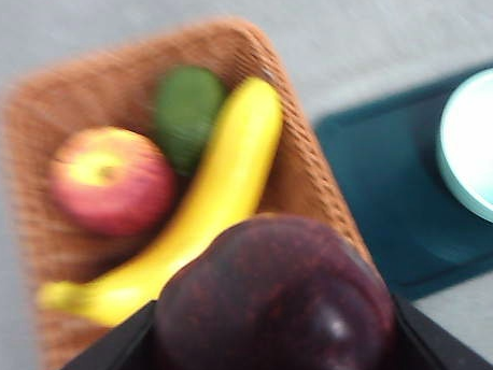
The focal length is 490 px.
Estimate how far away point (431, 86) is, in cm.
41.8
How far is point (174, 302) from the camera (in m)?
0.10
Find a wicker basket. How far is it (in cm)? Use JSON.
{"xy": [102, 88], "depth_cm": 36.3}
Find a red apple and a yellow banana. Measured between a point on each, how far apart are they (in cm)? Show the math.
Red apple: at (112, 180), depth: about 30.2 cm
Yellow banana: at (224, 194), depth: about 31.8 cm
Difference in the image plane: about 6.8 cm
Depth difference = 31.8 - 30.2 = 1.6 cm
Total distance = sqrt(difference in the image plane^2 + depth difference^2) = sqrt(6.8^2 + 1.6^2) = 7.0 cm
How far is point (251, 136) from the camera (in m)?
0.33
